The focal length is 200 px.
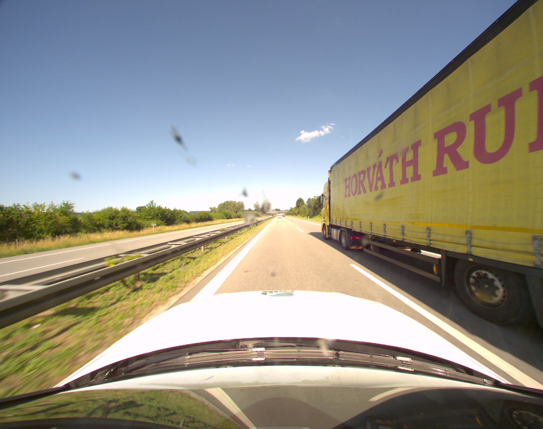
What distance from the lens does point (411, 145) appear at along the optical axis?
432 cm

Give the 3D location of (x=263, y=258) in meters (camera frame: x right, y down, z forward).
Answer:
(-0.41, 1.55, 7.02)

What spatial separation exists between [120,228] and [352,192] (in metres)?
34.4

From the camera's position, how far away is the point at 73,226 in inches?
1024

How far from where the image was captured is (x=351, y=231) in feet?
25.9

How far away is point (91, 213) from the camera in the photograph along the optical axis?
28.0 metres

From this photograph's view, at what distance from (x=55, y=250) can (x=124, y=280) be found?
46.3 ft

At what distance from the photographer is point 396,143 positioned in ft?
16.1

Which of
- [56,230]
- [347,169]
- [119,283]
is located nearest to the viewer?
[119,283]

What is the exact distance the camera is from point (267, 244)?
10.2 metres

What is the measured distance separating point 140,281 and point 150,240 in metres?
13.1

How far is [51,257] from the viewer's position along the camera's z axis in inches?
381

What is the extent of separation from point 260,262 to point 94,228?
109 feet

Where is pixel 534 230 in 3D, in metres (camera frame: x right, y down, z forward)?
(2.85, 0.18, 2.23)

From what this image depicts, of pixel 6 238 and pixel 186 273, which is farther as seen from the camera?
pixel 6 238

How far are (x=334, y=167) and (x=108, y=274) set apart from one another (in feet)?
32.2

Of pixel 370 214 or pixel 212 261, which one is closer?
pixel 370 214

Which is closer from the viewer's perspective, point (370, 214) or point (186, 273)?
point (186, 273)

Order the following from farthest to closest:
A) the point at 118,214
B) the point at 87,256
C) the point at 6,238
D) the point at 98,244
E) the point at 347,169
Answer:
the point at 118,214
the point at 6,238
the point at 98,244
the point at 87,256
the point at 347,169

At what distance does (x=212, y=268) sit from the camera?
6.00 metres

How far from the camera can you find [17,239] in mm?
20148

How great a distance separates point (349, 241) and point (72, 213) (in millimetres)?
33093

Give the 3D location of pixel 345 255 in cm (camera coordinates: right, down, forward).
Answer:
(260, 152, 751)
